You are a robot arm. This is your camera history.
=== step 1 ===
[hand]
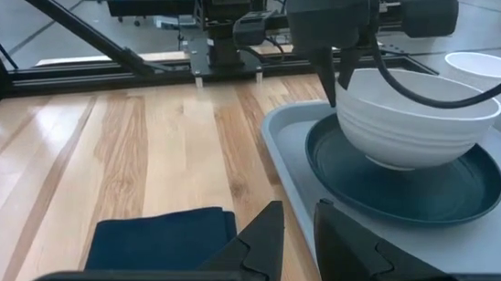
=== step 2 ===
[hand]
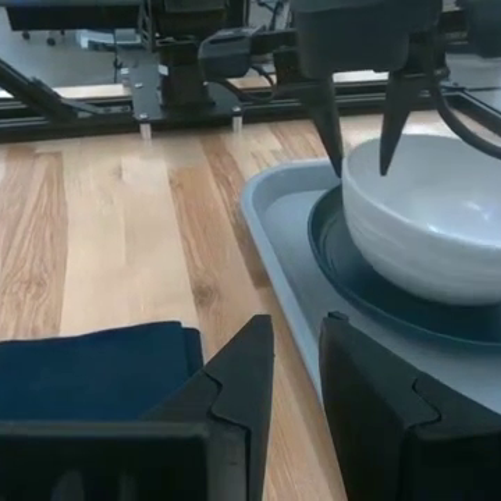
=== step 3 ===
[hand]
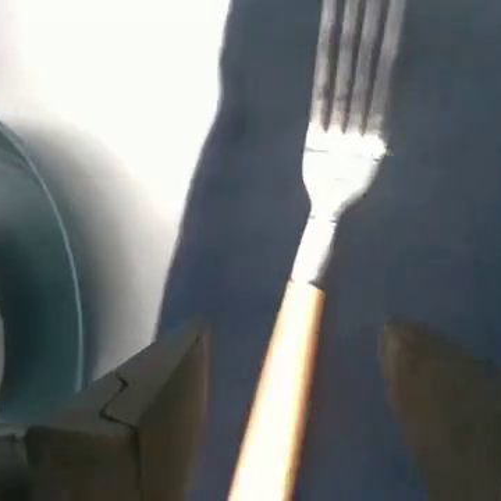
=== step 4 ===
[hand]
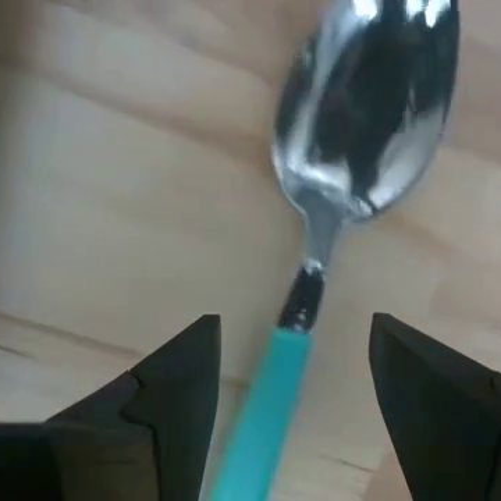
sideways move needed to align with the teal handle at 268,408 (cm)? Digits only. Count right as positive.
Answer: -0.6
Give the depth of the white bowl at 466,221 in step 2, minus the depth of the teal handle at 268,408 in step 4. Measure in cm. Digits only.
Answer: 21.1
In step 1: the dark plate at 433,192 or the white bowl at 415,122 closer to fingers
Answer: white bowl
